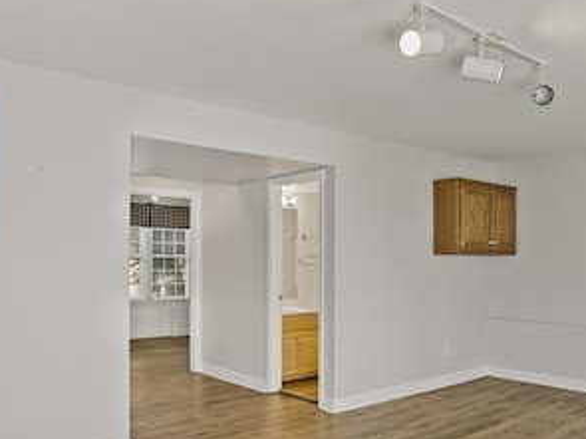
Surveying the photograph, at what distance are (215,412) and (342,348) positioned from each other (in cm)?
127

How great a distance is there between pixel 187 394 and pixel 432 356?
254 cm

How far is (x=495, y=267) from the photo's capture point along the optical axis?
262 inches

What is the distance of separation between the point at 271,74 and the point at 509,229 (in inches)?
154

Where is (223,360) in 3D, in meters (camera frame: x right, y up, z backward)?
(-0.77, -1.61, -6.40)

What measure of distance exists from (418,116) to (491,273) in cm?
287

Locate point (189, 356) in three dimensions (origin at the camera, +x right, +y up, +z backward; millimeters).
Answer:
(-1332, -1807, -7438)

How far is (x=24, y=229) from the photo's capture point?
3571 mm

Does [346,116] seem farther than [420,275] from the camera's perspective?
No

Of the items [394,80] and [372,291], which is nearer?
[394,80]

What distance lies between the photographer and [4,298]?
11.4ft

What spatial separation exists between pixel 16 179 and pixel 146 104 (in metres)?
0.99

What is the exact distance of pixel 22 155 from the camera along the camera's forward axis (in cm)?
360

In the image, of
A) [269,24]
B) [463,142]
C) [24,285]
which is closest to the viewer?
[269,24]

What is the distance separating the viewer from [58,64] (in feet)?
11.8

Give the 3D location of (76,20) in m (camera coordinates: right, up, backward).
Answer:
(-1.05, 0.96, -2.97)

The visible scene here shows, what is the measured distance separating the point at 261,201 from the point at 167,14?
10.4 feet

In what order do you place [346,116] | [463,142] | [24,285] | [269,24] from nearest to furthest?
[269,24] → [24,285] → [346,116] → [463,142]

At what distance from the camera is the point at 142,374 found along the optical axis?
6740 millimetres

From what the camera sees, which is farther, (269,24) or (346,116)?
(346,116)

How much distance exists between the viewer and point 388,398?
536cm

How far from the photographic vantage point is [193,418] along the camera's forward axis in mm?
4832

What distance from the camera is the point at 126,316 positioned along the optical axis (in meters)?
3.92
